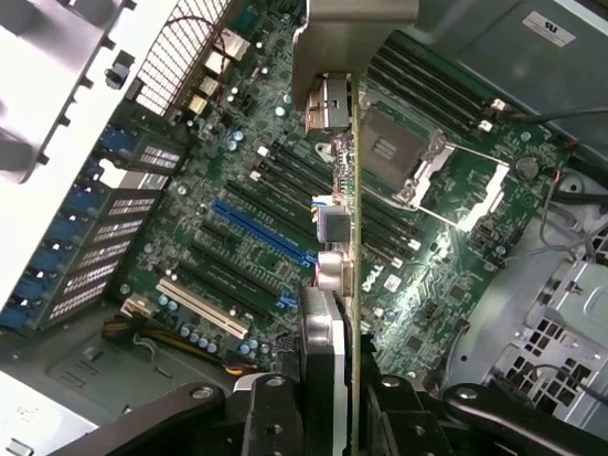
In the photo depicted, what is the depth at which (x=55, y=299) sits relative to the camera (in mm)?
277

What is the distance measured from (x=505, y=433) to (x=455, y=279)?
0.998 feet

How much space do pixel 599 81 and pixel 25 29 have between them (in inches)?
17.87

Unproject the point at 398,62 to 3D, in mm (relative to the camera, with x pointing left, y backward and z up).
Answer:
(-81, -367, 141)

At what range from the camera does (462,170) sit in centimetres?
37.7

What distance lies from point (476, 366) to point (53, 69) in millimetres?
469

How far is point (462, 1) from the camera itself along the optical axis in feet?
0.934

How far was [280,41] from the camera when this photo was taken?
0.365 metres

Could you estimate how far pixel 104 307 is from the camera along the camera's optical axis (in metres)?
0.363

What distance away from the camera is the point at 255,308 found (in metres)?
0.378

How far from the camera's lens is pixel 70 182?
22.3 centimetres

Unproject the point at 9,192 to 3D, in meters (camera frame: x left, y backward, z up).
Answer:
(0.268, -0.388, 0.032)

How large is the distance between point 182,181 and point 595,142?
348 millimetres

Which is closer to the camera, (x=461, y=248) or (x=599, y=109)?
(x=599, y=109)

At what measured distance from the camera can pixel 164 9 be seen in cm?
21.7

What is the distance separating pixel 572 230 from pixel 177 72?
0.367 metres

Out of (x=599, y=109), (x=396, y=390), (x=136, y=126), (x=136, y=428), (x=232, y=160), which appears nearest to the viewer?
(x=136, y=428)

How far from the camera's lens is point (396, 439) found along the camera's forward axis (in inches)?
3.29

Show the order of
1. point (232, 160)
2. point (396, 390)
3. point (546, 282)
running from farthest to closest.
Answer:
point (546, 282) → point (232, 160) → point (396, 390)

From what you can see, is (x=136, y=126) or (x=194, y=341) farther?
(x=194, y=341)

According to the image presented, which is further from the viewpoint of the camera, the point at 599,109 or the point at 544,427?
the point at 599,109

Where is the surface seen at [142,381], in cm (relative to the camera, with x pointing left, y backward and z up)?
(11.3, -30.3, -10.7)

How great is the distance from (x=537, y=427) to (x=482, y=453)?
15mm
